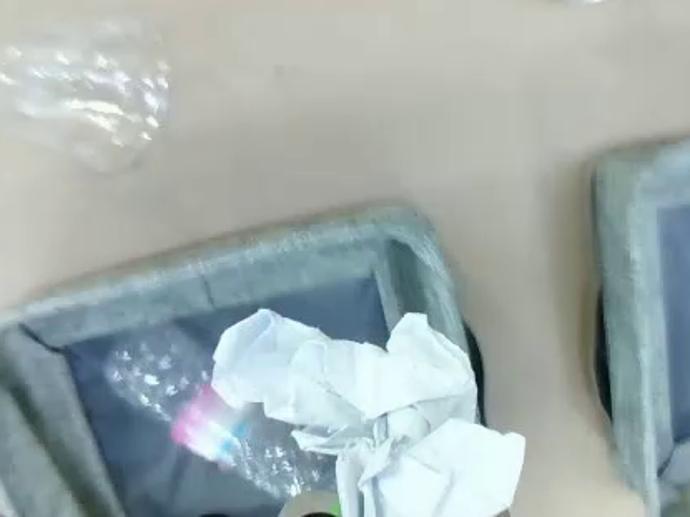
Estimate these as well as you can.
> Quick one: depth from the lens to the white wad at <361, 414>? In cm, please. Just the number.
11.4
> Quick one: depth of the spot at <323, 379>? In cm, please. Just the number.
11.8
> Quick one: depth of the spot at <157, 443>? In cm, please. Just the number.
37.4
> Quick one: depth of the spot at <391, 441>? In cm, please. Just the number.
10.9
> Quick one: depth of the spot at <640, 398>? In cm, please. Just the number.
26.3
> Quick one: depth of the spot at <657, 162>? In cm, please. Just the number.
24.4
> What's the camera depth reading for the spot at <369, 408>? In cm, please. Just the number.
11.3
